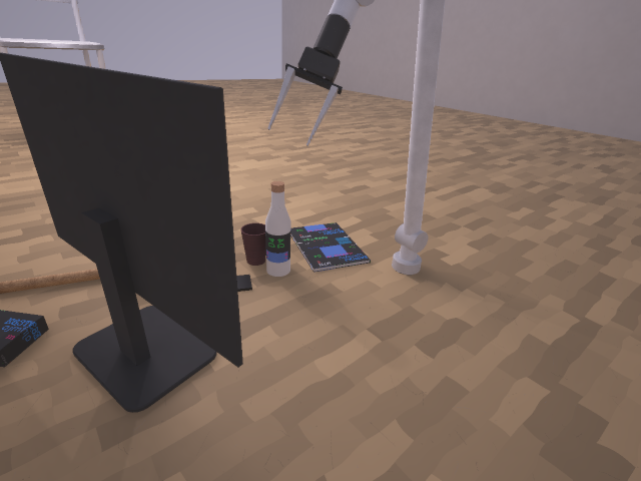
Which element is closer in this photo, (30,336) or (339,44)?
(339,44)

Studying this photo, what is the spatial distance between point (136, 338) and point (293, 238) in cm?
54.3

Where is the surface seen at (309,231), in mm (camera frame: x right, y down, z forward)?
(-32, -26, 1102)

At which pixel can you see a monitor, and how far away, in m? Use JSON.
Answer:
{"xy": [140, 214], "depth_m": 0.473}

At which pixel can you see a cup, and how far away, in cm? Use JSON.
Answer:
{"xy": [254, 243], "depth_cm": 90.1}

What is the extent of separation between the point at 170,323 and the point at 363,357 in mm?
382

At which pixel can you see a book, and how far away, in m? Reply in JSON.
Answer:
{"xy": [328, 247], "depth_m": 1.026}

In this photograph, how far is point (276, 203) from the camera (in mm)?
826

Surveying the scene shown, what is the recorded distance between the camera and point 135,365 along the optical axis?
2.059 ft

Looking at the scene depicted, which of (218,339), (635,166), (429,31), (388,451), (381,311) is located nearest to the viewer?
(218,339)

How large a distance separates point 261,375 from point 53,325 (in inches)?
17.16

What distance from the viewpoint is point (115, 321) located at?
0.61 meters

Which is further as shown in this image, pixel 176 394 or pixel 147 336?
pixel 147 336

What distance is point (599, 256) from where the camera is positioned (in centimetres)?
107.7

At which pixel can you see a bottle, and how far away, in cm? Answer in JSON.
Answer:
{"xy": [277, 233], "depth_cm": 84.6}

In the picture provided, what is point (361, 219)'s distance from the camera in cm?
122.1

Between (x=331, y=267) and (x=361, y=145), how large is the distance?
135.7 centimetres

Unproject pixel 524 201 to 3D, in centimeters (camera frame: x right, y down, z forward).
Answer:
(80.6, -15.3, 144.5)

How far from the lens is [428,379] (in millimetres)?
644

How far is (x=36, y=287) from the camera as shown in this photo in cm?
80.6

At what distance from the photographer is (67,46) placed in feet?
5.70
